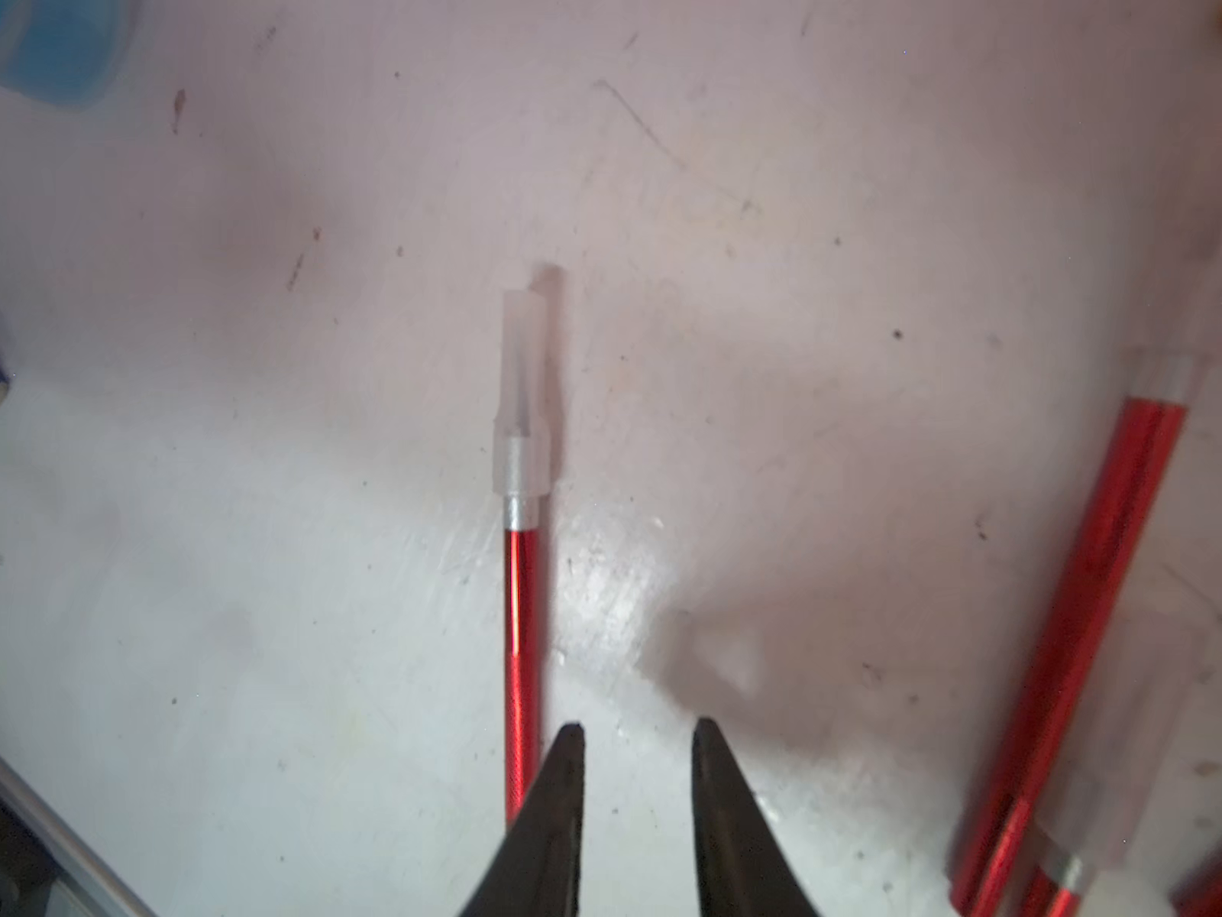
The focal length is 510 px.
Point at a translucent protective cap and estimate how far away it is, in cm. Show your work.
Location: (1148, 663)
Endpoints: (1072, 856), (1167, 615)
Size in the image = sqrt((1167 - 1072)^2 + (856 - 615)^2) = 259 px
Physical size ≈ 4.6 cm
Depth = focal length * physical size / size in the image = 510 * 4.6 / 259 = 9.1 cm
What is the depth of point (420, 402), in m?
0.126
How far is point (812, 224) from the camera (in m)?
0.099
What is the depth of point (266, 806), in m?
0.155
